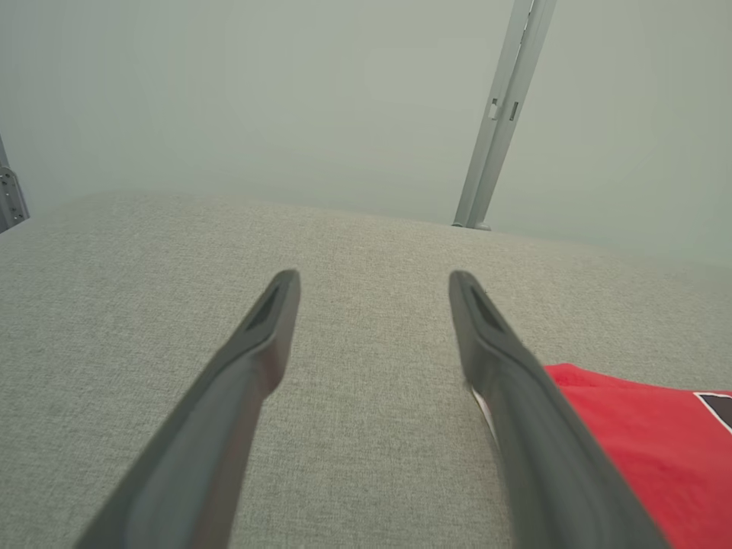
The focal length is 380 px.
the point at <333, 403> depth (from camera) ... 9.0 in
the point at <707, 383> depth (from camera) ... 11.3 in
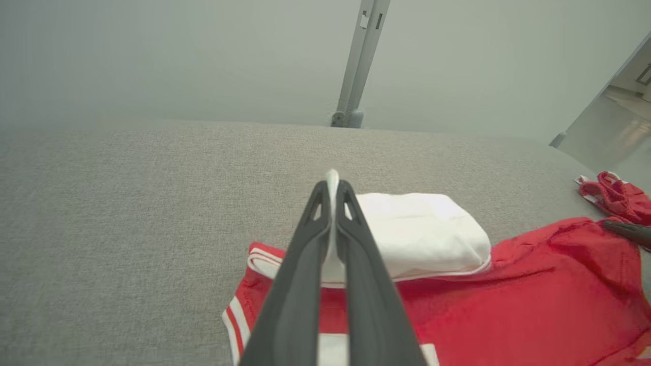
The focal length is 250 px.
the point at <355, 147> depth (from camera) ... 14.8 in
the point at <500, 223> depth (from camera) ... 11.7 in
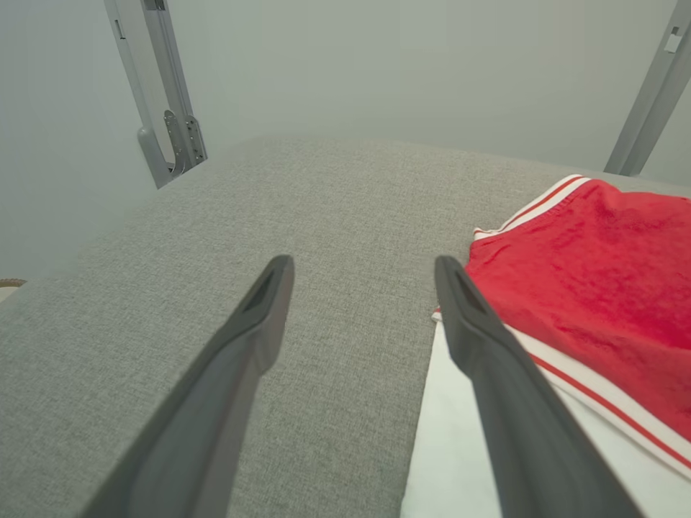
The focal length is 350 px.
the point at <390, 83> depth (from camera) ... 27.6 in
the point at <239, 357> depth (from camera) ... 2.9 in
